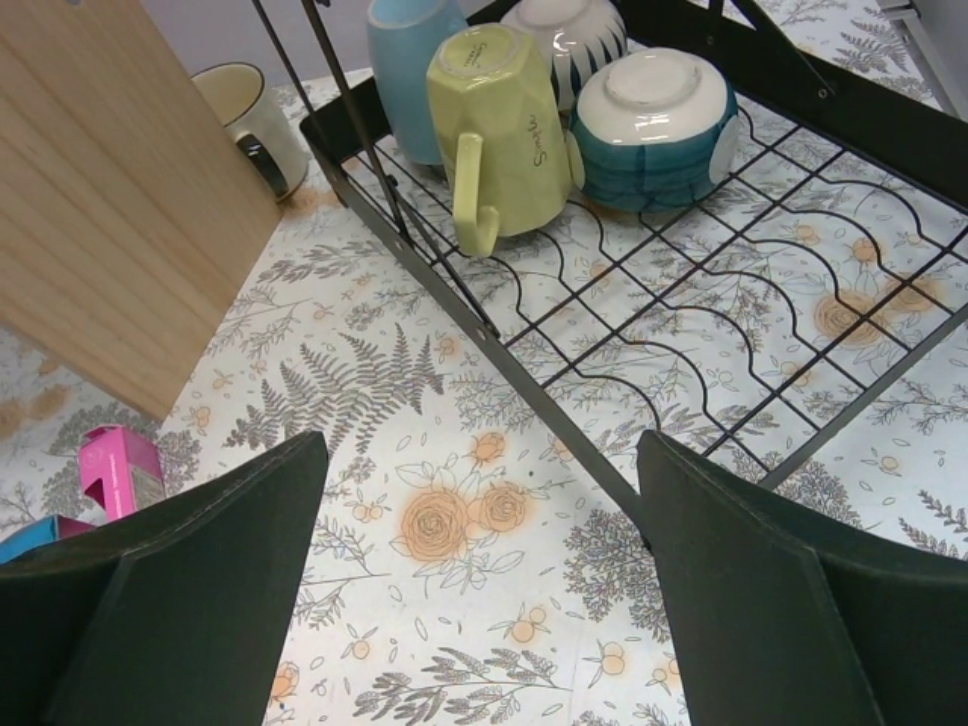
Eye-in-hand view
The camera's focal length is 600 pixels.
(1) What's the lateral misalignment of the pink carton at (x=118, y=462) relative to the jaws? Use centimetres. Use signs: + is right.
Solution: -22.7
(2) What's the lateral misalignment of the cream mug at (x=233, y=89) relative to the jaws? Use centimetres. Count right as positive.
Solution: -19.9
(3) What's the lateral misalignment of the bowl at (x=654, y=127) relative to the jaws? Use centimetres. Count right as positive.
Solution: 10.3
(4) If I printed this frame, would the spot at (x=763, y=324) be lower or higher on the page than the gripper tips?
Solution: higher
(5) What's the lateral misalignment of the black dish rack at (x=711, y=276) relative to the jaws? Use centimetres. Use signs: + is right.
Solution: 14.9
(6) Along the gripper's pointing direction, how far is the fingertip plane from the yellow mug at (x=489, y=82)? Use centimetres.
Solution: 24.8
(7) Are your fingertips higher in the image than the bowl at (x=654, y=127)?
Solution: no
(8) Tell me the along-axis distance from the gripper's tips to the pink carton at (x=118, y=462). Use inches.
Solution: 4.3
